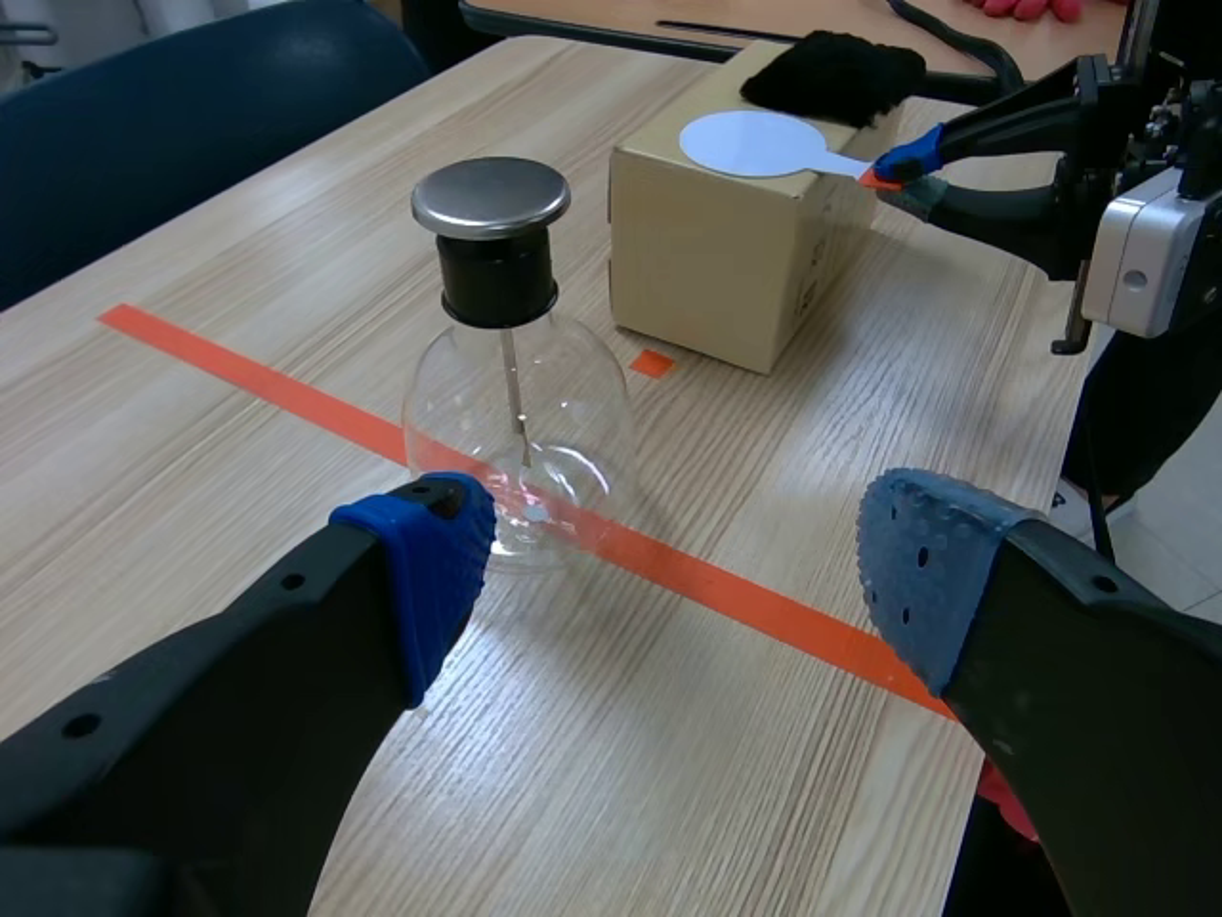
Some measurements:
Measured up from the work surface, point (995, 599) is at 18.1 cm.
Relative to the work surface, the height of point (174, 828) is 19.5 cm.
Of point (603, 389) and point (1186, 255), point (603, 389) is lower.
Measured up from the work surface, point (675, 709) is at 0.0 cm.
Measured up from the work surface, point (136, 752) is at 20.4 cm.
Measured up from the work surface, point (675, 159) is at 10.5 cm.
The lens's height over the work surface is 26.7 cm.
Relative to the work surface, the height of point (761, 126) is 10.7 cm.
